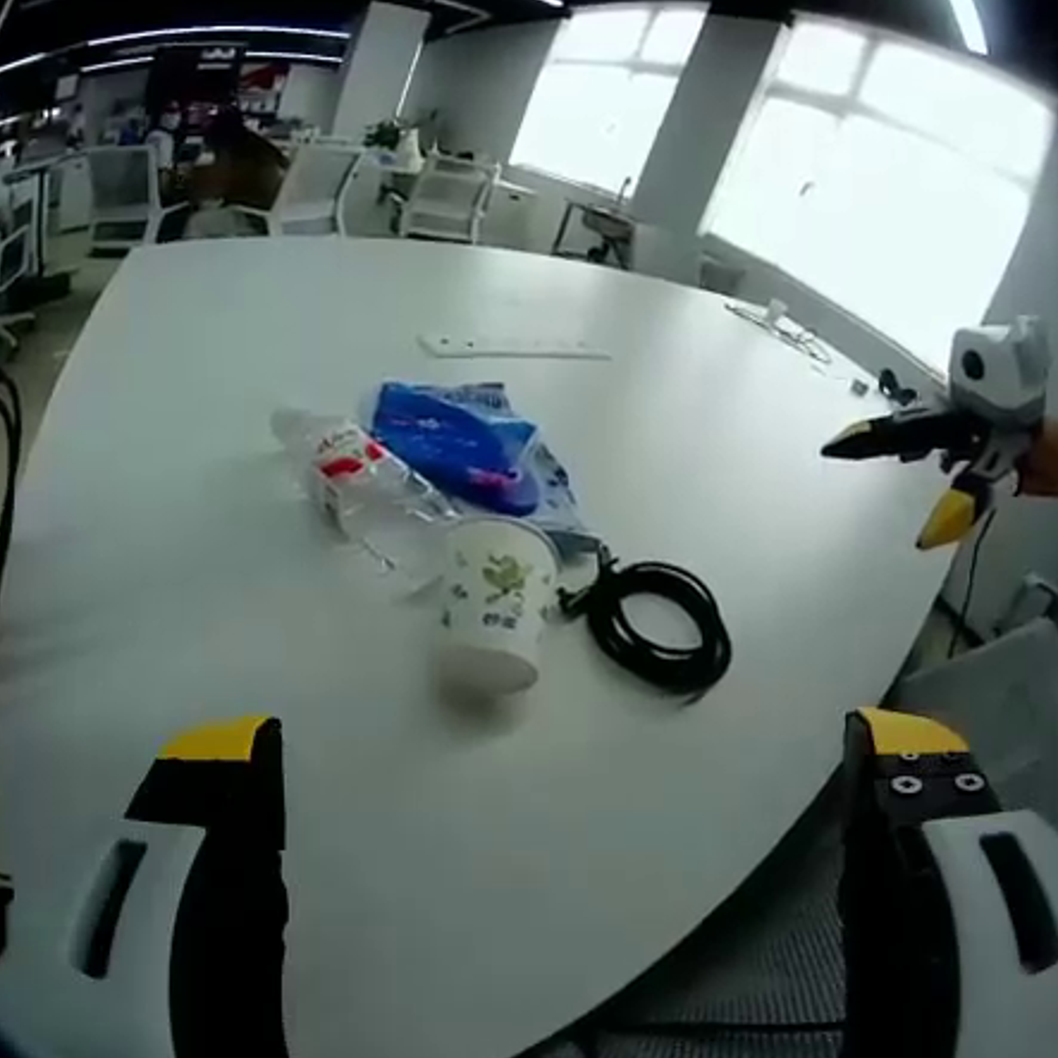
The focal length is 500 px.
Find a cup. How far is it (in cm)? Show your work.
Location: (497, 567)
Opposite edges: (490, 696), (505, 518)
Apparent size = √((505 - 490)² + (696 - 518)²) = 179 px
Actual size ≈ 9.8 cm
Distance from the camera = focal length × actual size / apparent size = 500 × 9.8 / 179 = 27.4 cm
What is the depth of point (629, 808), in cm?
23.0
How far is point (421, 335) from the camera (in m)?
0.593
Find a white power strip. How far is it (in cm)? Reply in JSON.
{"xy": [450, 345], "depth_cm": 59.3}
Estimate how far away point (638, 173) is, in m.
2.871
